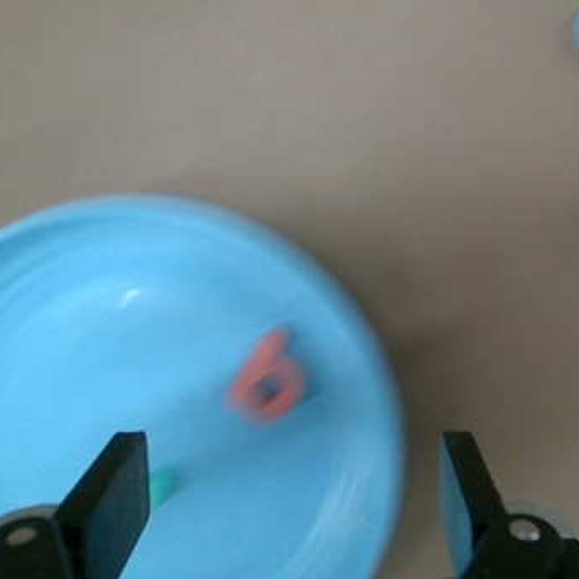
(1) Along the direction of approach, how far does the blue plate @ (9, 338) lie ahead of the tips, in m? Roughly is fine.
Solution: 0.09 m
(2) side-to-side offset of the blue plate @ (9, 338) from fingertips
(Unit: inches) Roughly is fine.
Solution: left by 5 in
